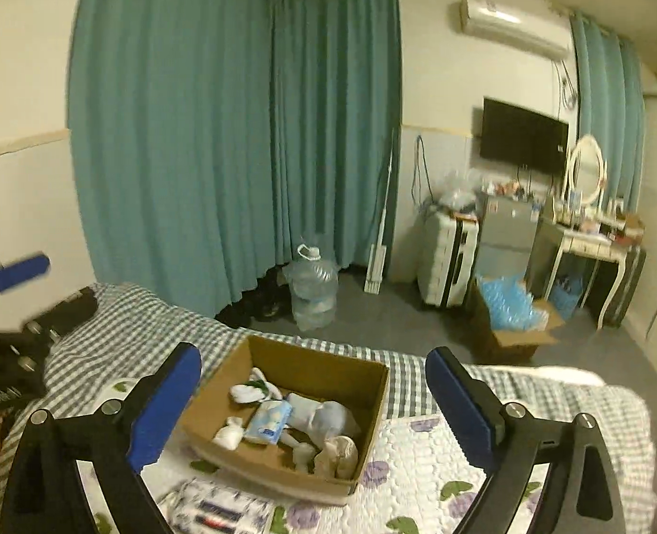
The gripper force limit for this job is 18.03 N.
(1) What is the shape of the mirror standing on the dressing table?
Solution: The mirror is oval.
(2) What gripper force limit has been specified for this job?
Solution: The specified gripper force limit is 18.03 N.
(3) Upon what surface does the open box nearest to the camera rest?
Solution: The box rests on a bed covered with patterned bedding.
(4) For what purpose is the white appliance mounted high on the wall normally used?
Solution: Cooling or heating room air
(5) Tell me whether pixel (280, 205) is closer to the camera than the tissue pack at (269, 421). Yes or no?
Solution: No
